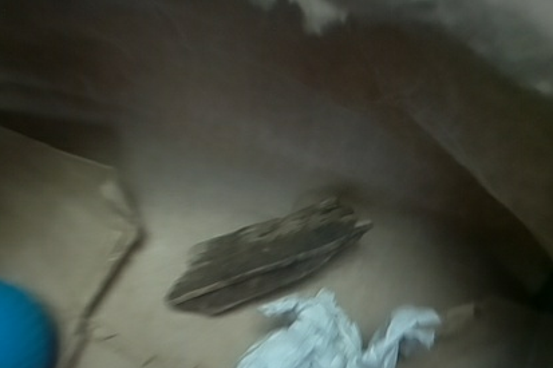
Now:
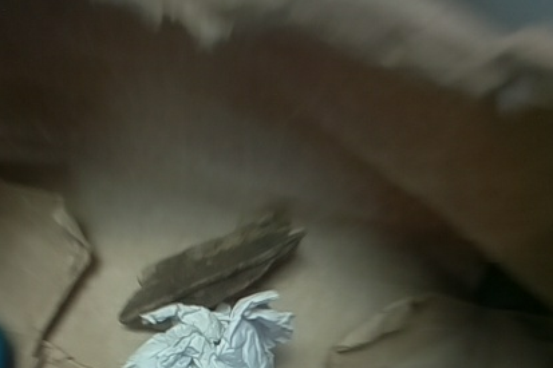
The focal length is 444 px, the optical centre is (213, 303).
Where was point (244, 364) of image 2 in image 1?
moved
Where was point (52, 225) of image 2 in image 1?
[99, 197]
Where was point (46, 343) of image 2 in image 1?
[89, 320]
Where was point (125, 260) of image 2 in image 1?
[172, 235]
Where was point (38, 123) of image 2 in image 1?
[84, 80]
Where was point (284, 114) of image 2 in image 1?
[367, 96]
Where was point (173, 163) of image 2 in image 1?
[230, 134]
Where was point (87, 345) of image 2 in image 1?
[131, 324]
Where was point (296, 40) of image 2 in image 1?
[421, 36]
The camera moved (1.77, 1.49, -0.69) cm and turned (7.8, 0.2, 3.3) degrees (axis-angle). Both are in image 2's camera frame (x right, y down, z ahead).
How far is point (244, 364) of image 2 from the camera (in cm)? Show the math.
Match in image 1: it moved, so can't triangulate
Estimated depth ≈ 13.3 cm
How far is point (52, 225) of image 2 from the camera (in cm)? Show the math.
Match in image 1: (99, 197)
Lens distortion: small
Corrected for the turn = (99, 197) rotated by (-7.8, -0.2, -3.3) degrees = (96, 266)
Shift in x = 96 - 52 = 44 px
Pixels from centre = 96 - 213 = -117 px
Depth = (focal length * move right - pixels from centre * move ahead) / shift = (444 * 1.77 - (-117) * (-0.69)) / 44 = (785.88 - 80.73) / 44 = 705.15 / 44 = 16.0 cm
